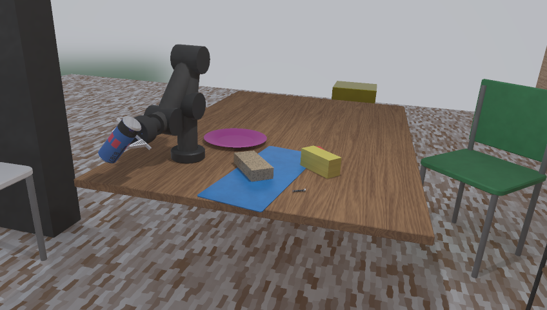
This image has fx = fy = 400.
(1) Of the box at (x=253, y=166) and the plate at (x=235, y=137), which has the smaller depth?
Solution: the box
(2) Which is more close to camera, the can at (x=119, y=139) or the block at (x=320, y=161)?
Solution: the can
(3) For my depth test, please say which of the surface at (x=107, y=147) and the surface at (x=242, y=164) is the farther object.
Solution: the surface at (x=242, y=164)
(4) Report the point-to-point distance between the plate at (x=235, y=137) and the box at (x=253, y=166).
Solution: 0.41 m
